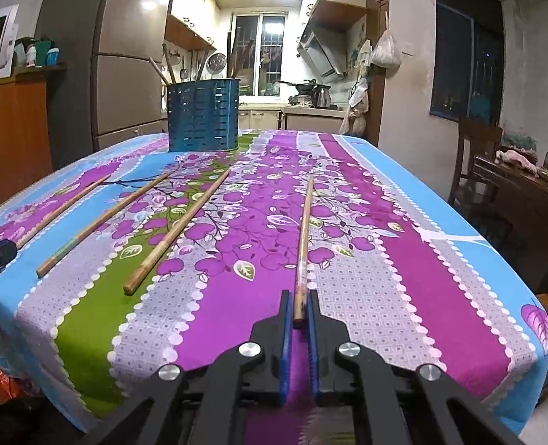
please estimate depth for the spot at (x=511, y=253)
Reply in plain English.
That's 1061mm.
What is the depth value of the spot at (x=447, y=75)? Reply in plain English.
Roughly 1313mm.
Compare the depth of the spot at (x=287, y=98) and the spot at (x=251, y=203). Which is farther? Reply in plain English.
The spot at (x=287, y=98) is farther.
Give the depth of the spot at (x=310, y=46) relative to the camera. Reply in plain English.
Roughly 2326mm from the viewpoint.
